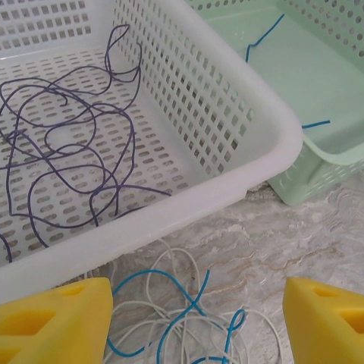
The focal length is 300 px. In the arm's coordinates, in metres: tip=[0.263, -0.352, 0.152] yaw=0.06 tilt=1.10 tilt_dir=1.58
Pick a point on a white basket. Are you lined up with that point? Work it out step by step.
White basket: pixel (137, 228)
Where the gripper would land if it went straight down: (175, 352)
Gap right in the image ≈ -0.024 m
Gap up in the image ≈ 0.034 m
Image right, in the arm's axes = (cos(yaw), sin(yaw)) = (cos(0.06), sin(0.06)) = (0.998, 0.060)
Image up, in the arm's axes = (-sin(yaw), cos(yaw)) = (-0.060, 0.998)
Move = gap right × image right + gap up × image up = -0.024 × (0.998, 0.060) + 0.034 × (-0.060, 0.998) = (-0.026, 0.032) m
New position = tip + move = (0.263, -0.352) + (-0.026, 0.032) = (0.237, -0.320) m
Length of the move = √((-0.026)² + 0.032²) = 0.041 m
Lined up (within 0.02 m)? 0.041 ≥ 0.02, so no
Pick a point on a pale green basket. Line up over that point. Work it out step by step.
Pale green basket: pixel (356, 148)
Where the gripper would land if it went straight down: (175, 352)
Gap right in the image ≈ 0.116 m
Gap up in the image ≈ 0.116 m
Image right, in the arm's axes = (cos(yaw), sin(yaw)) = (cos(0.06), sin(0.06)) = (0.998, 0.060)
Image up, in the arm's axes = (-sin(yaw), cos(yaw)) = (-0.060, 0.998)
Move = gap right × image right + gap up × image up = 0.116 × (0.998, 0.060) + 0.116 × (-0.060, 0.998) = (0.109, 0.123) m
New position = tip + move = (0.263, -0.352) + (0.109, 0.123) = (0.372, -0.229) m
Length of the move = √(0.109² + 0.123²) = 0.164 m
Lined up already (within 0.02 m)? 0.164 ≥ 0.02, so no
